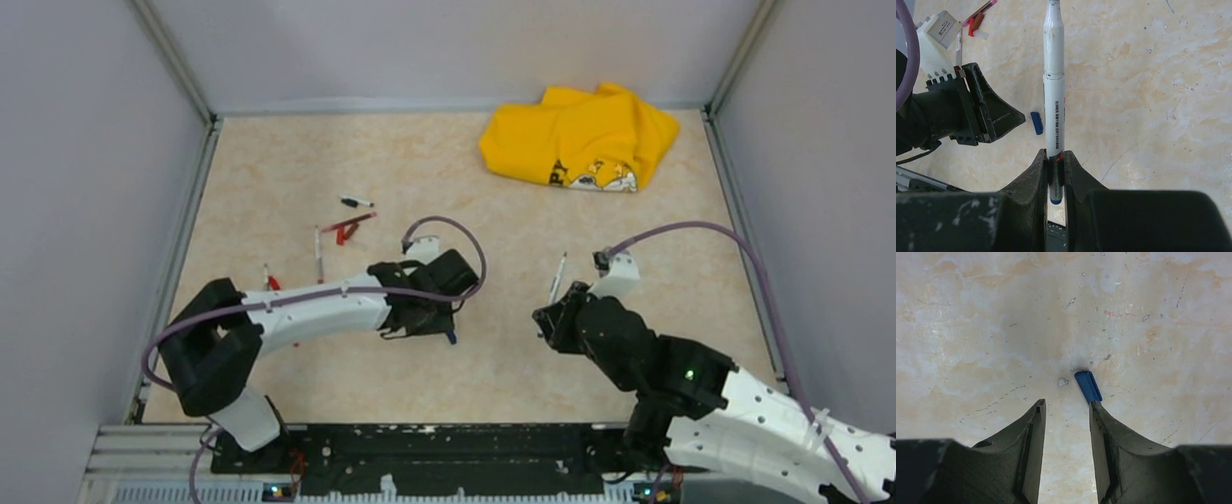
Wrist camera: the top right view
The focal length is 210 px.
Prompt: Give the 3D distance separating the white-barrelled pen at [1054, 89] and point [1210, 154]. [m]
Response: It comes to 0.23 m.

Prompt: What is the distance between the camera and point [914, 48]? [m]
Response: Its depth is about 0.14 m.

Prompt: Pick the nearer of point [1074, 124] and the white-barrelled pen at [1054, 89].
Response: Closer: the white-barrelled pen at [1054, 89]

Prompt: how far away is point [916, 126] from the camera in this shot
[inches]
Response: Close to 8 in.

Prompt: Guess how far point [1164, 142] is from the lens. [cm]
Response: The depth is 26 cm.

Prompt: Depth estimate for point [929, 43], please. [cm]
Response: Estimated at 22 cm.

